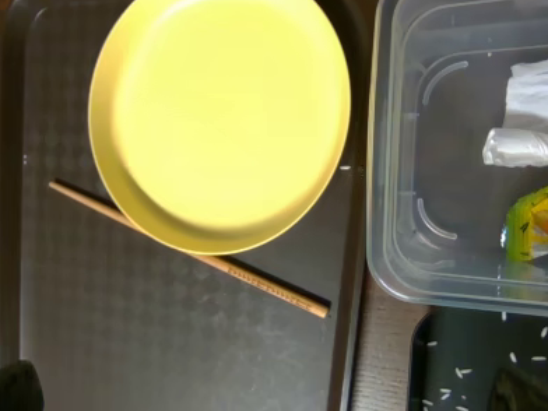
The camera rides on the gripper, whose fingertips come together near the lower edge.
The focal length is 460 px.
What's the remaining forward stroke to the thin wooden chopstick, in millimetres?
213 mm
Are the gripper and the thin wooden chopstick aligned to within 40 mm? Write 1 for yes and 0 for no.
0
